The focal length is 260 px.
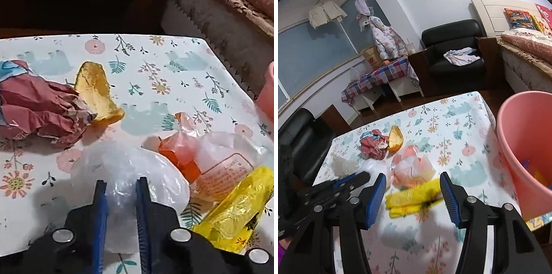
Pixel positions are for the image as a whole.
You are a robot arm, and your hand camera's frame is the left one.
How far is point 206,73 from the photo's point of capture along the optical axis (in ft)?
1.007

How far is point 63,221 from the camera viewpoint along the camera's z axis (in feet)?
0.477

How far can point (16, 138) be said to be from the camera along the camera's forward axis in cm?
16.3

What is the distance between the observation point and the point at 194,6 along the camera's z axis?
1.006 meters

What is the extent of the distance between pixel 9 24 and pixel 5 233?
4.407ft

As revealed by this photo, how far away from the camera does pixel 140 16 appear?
49.12 inches

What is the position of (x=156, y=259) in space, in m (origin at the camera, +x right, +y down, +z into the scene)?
(0.007, 0.038, 0.072)

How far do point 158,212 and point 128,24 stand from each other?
52.39 inches

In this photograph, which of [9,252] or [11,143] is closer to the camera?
[9,252]

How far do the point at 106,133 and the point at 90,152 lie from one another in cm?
6.6

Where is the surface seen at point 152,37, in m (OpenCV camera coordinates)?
(0.021, -0.127, 0.310)

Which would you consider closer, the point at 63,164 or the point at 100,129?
the point at 63,164

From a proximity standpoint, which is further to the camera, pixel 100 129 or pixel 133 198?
pixel 100 129

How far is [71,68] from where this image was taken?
24.4 centimetres

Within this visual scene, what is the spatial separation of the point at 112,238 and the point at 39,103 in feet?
0.319

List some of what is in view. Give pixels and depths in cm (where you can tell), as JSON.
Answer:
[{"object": "orange-tinted bag", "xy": [179, 151], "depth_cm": 16.3}, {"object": "yellow wrapper", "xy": [239, 213], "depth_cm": 15.1}, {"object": "clear plastic bag", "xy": [154, 175]}, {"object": "yellow-orange peel", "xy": [98, 92], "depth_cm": 21.7}]

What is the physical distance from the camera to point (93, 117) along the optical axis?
0.174 metres

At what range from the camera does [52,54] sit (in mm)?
247
